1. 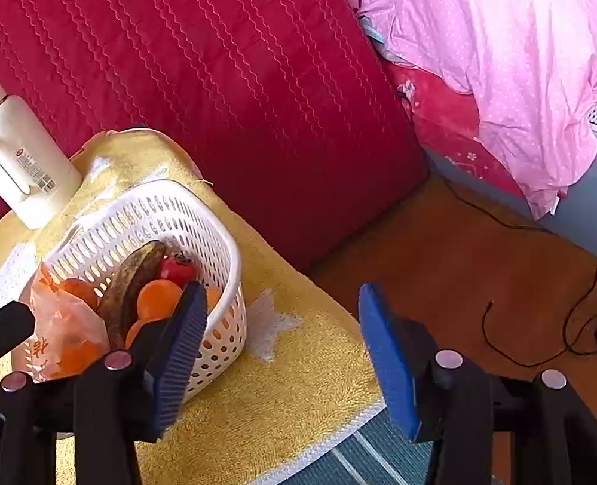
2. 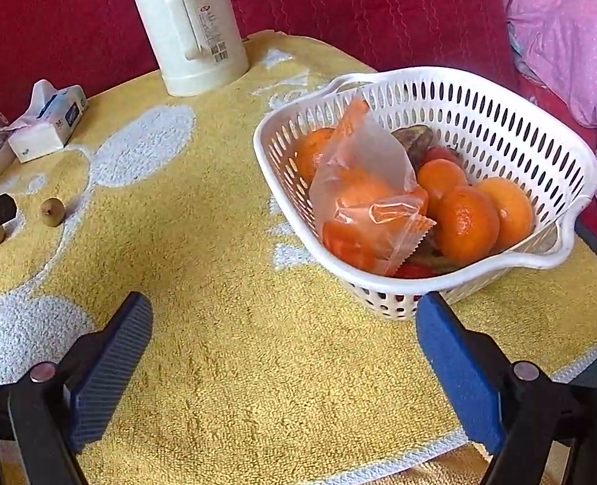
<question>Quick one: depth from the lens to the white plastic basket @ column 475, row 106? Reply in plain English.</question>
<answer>Approximately 22.1 centimetres.</answer>
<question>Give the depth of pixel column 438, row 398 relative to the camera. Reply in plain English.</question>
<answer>15.0 centimetres, roughly.</answer>
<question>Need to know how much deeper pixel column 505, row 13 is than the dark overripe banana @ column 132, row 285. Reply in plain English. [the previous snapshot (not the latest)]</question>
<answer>35.7 centimetres.</answer>
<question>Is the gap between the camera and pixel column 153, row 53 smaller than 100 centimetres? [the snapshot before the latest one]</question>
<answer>yes</answer>
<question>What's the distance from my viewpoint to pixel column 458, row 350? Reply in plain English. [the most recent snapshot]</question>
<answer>It's 8.7 centimetres away.</answer>
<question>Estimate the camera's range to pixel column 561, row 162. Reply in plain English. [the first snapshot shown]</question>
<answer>I'd estimate 65.5 centimetres.</answer>
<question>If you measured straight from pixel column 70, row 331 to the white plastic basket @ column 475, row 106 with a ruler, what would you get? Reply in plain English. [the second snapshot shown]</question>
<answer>Just about 32.3 centimetres.</answer>
